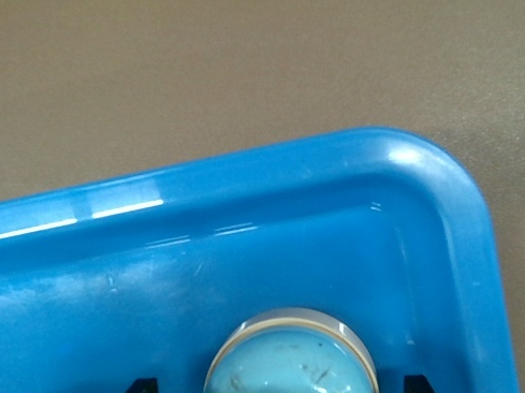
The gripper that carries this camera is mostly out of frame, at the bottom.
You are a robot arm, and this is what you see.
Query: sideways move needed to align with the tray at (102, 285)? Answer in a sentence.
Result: I'd say 71 mm left.
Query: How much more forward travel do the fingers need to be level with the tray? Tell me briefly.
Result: Close to 6 mm.
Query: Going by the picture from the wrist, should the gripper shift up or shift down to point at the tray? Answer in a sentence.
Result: I'd say up.
